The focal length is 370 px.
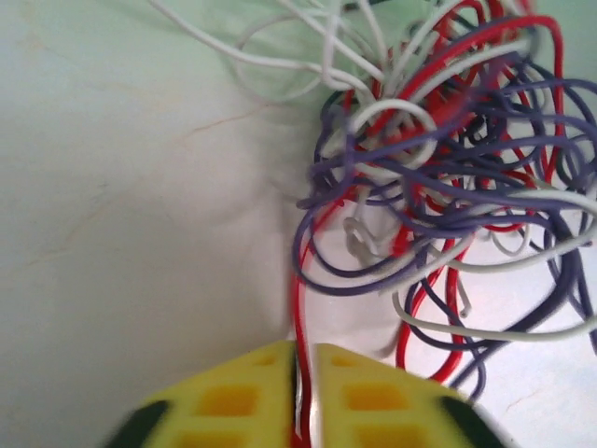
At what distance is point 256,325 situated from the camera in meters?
0.10

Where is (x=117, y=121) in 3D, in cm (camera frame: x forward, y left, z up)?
(8.7, 4.3, 2.4)

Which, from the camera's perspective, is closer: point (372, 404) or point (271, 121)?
point (372, 404)

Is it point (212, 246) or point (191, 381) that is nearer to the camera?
point (191, 381)

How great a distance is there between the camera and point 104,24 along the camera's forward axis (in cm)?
8.6

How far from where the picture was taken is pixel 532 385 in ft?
0.49

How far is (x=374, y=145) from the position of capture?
8.6 centimetres

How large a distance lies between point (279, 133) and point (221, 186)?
23 mm

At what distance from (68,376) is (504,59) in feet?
0.39

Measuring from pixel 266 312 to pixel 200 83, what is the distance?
0.06 metres

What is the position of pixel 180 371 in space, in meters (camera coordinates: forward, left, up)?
(0.091, 0.030, -0.037)

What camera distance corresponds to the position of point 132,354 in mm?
87

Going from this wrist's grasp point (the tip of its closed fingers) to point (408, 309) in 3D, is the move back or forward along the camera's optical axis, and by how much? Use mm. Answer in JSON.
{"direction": "forward", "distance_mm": 25}

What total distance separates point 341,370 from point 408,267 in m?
0.03

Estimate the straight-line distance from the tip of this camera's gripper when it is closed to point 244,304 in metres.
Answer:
0.02

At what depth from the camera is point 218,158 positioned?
97 mm

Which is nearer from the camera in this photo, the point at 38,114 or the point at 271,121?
the point at 38,114

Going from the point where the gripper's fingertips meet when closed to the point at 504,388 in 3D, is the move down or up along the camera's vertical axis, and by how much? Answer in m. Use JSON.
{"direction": "down", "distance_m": 0.030}

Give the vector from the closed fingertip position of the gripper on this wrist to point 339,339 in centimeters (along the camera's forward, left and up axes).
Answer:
(1.7, -1.1, 0.0)

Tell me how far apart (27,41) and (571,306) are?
0.692 ft

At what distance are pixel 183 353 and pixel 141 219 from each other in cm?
3.5

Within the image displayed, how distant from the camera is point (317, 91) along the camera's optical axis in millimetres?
110

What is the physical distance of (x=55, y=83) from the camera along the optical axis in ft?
0.27

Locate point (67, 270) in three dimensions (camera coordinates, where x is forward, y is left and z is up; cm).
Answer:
(8.2, 5.2, -1.0)

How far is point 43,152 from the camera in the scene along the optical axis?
80 mm
